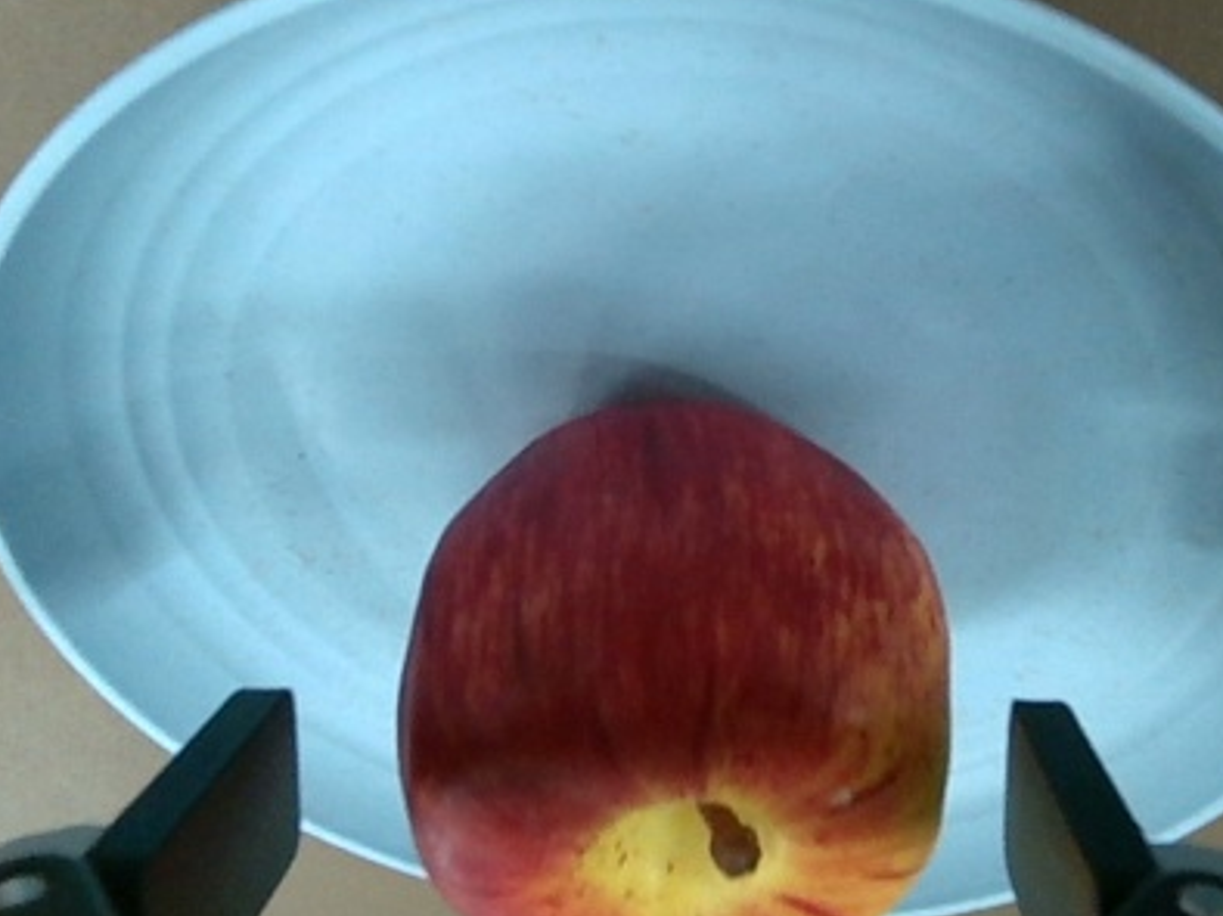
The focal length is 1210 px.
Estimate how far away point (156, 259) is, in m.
0.16
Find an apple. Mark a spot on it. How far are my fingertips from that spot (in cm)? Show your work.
Where the fingertips would meet: at (654, 769), depth ≈ 16.4 cm
Apple: at (675, 706), depth ≈ 12.7 cm
Forward = object depth - fingertip depth = 12.7 - 16.4 = -3.7 cm
Right of the fingertips ≈ 0.5 cm
Down from the fingertips ≈ -2.1 cm
Distance = sqrt(forward^2 + right^2 + down^2) = sqrt((-3.7)^2 + 0.5^2 + (-2.1)^2) = 4.3 cm
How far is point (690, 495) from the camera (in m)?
0.14
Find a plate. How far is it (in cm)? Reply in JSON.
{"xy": [460, 184], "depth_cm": 15.8}
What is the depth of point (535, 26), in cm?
13.8
